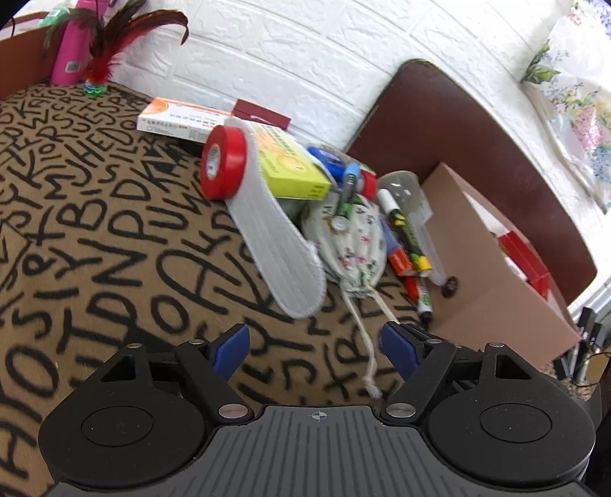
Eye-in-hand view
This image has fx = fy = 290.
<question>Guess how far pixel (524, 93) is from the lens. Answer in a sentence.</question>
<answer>The depth is 332 mm.</answer>
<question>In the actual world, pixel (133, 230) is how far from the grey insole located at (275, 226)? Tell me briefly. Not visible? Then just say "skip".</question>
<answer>113 mm or so.</answer>
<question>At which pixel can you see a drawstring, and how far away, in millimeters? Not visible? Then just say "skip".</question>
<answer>(371, 351), 237 mm</answer>
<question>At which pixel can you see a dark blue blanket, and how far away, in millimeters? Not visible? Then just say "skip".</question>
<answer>skip</answer>
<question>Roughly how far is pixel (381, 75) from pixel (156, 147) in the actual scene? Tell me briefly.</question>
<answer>Roughly 323 mm in a straight line.</answer>
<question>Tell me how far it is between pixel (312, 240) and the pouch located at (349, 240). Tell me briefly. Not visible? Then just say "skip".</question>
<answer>Around 35 mm.</answer>
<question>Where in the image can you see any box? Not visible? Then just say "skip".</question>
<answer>(492, 267)</answer>
